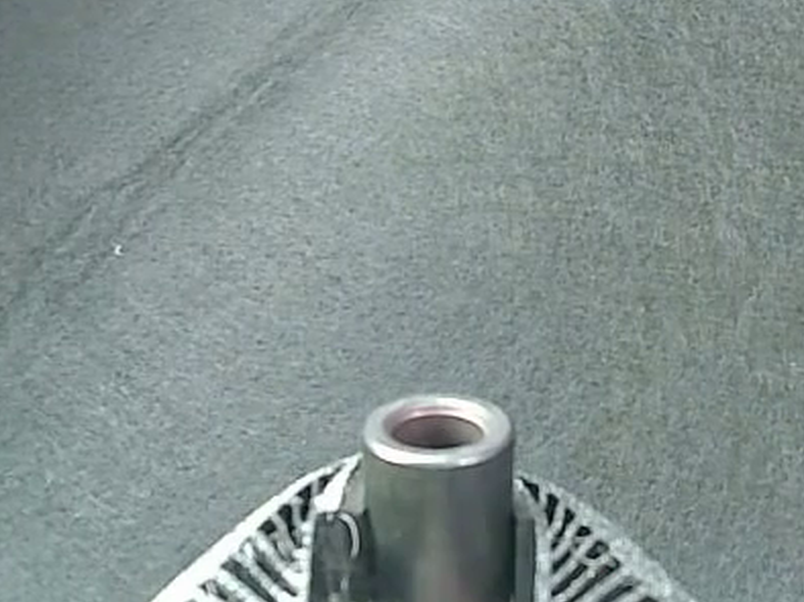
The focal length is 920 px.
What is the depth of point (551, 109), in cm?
26.2
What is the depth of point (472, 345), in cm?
22.4
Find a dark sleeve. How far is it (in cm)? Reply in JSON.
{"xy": [435, 562], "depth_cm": 12.2}
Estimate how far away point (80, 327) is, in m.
0.234
